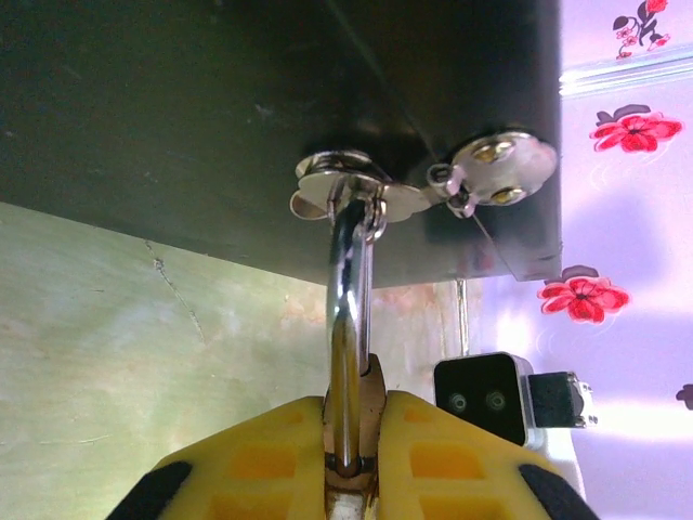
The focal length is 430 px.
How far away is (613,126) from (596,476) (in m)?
0.52

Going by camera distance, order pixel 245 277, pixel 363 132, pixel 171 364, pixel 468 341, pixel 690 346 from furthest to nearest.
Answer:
1. pixel 690 346
2. pixel 468 341
3. pixel 245 277
4. pixel 171 364
5. pixel 363 132

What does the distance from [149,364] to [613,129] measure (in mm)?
771

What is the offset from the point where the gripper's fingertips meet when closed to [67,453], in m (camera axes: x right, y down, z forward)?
(-0.065, 0.014, 0.001)

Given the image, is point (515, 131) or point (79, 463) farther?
point (79, 463)

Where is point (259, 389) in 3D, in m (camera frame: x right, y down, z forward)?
(-0.033, 0.049, 0.159)

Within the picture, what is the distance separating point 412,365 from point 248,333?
19.4cm

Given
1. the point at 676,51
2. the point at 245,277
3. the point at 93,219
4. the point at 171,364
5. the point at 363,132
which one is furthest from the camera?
the point at 676,51

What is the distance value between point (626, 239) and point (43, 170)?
72.2 cm

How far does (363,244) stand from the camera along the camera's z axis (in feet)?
0.23

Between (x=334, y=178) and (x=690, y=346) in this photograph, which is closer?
(x=334, y=178)

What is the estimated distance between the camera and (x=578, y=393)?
0.19 metres

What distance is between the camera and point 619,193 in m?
0.65

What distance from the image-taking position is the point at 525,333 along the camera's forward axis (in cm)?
64.9

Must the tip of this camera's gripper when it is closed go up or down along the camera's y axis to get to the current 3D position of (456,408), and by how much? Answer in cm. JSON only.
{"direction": "down", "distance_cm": 3.9}

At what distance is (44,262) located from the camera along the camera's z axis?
93mm

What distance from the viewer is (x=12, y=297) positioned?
87 mm

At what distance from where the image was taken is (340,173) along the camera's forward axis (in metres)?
0.07

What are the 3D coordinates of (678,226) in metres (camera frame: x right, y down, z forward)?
(0.474, -0.047, 0.601)

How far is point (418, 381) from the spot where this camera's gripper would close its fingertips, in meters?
0.25

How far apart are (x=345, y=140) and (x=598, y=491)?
68.0 cm

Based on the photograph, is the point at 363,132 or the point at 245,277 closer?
the point at 363,132

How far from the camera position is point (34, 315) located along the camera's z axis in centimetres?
9.1

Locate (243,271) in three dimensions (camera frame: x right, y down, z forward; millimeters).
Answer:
(-37, 4, 152)

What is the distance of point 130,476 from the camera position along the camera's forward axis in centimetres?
11.0

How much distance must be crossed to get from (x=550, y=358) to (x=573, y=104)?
422 mm

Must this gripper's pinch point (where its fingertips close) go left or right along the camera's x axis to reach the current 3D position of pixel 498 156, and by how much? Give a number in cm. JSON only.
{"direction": "right", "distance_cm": 2.4}
